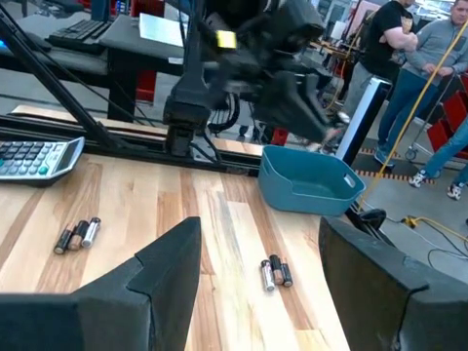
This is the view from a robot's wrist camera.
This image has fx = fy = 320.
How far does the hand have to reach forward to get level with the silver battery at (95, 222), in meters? 0.304 m
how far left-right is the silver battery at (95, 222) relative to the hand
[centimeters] Left: 20.5 cm
